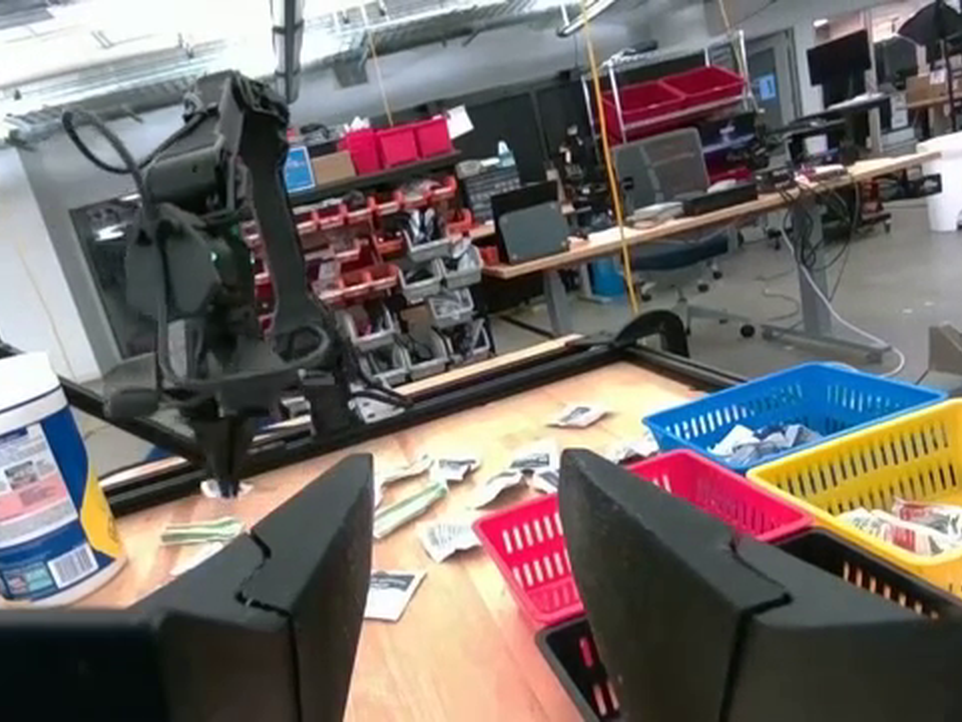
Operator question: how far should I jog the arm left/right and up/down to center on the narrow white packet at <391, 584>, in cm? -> left by 1.8, down by 25.0
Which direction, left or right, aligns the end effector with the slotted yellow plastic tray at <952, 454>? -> right
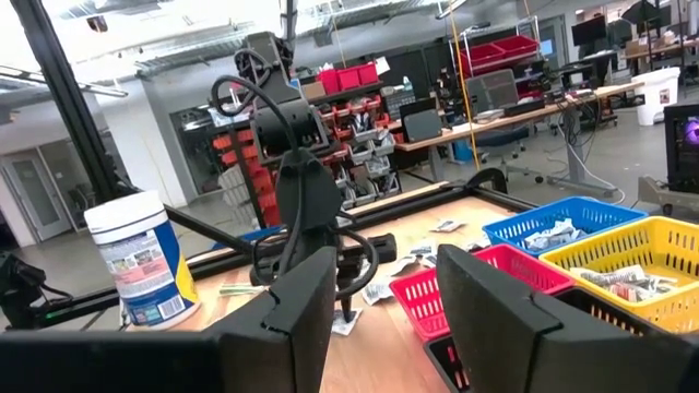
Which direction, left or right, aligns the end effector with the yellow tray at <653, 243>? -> right
